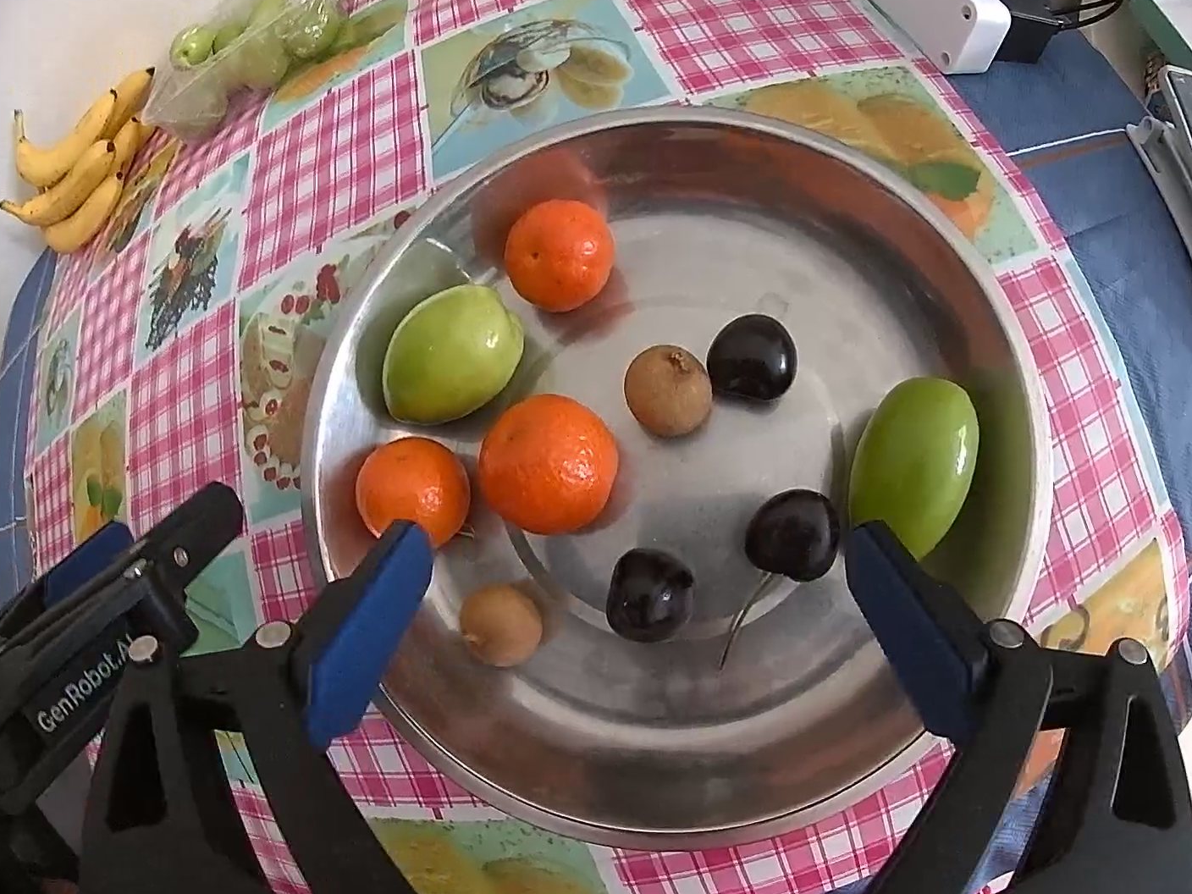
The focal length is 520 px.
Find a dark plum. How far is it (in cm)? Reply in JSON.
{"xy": [753, 357], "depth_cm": 14.8}
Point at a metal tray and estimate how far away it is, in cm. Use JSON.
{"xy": [611, 739], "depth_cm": 13.4}
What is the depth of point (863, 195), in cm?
15.3
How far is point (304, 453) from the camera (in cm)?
14.5
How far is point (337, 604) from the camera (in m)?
0.072
